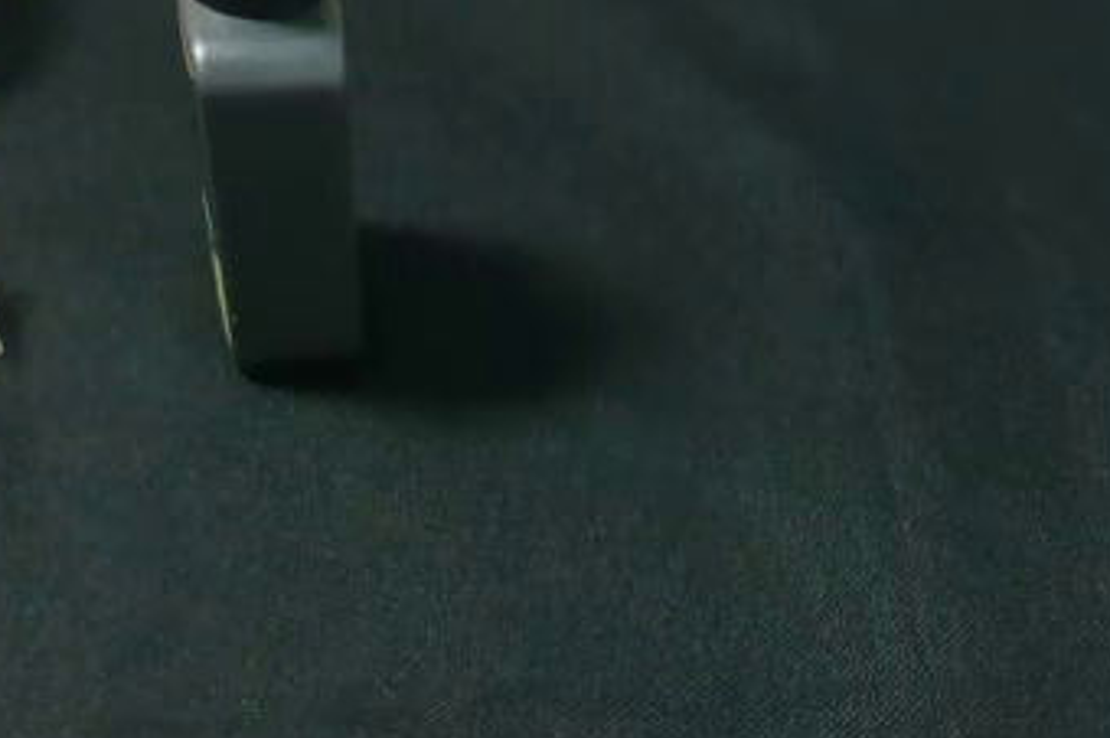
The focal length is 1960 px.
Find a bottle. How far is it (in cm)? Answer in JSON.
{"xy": [262, 31], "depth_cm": 45.3}
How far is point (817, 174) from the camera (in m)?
0.599
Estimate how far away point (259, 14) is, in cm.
45.2
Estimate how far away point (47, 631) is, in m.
0.457
